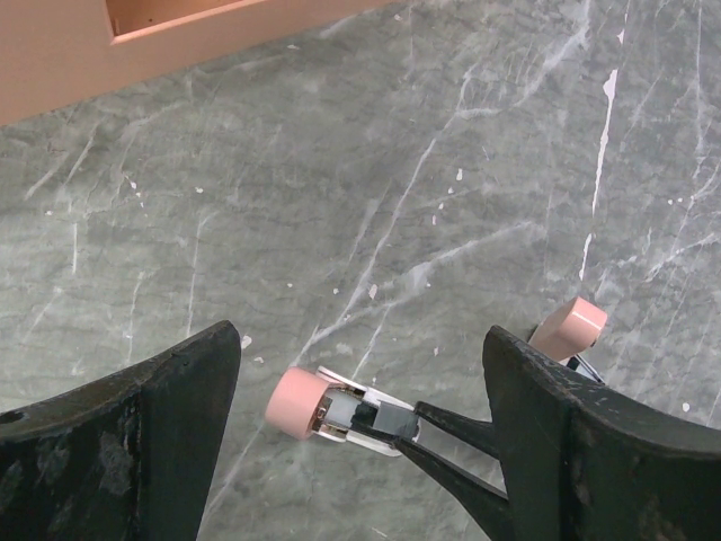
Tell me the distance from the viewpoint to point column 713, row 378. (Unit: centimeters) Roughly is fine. 34 centimetres.
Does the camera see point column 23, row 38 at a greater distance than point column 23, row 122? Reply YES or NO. NO.
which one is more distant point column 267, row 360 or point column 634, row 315 Point column 634, row 315.
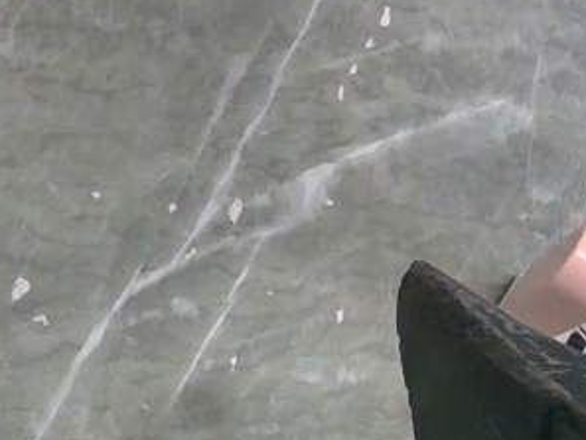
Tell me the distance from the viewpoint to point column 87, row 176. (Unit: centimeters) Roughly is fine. 24 centimetres.
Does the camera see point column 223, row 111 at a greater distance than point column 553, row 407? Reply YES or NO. YES.
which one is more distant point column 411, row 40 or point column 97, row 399 Point column 411, row 40.
